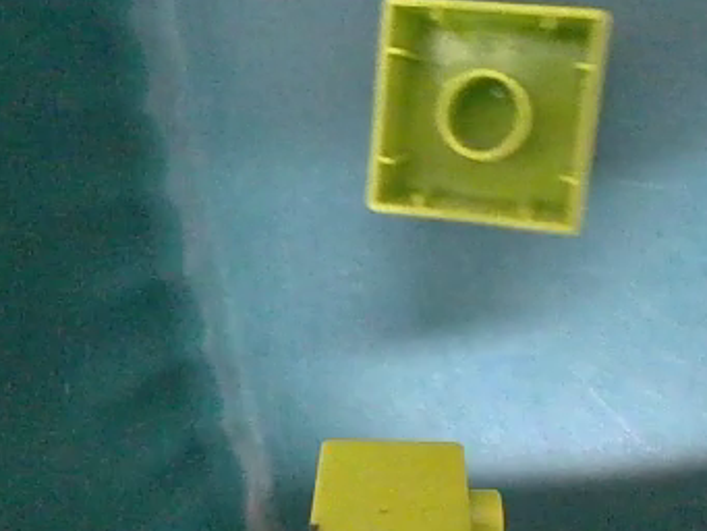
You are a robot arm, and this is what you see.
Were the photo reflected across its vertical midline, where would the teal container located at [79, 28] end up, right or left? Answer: right
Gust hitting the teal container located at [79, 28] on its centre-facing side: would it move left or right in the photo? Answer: left
